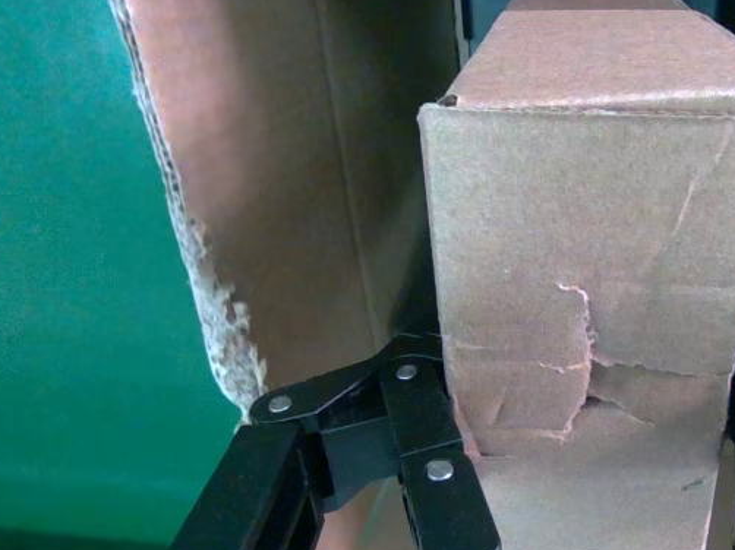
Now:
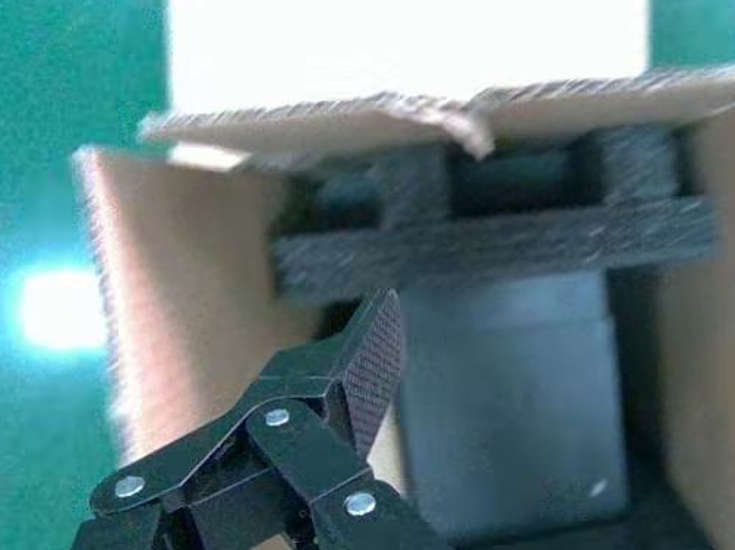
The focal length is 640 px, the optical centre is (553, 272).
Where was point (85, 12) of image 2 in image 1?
out of view
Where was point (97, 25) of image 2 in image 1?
out of view
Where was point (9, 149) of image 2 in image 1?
out of view
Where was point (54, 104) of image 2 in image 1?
out of view
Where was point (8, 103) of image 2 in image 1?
out of view
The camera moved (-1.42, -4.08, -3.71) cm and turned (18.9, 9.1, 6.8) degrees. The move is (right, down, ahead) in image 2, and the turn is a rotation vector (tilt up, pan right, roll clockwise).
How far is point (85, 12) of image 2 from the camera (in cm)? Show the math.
Same point in image 1: out of view, so can't triangulate
Depth: about 40.1 cm
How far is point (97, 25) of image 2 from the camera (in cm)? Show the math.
Same point in image 1: out of view, so can't triangulate
Depth: about 40.3 cm
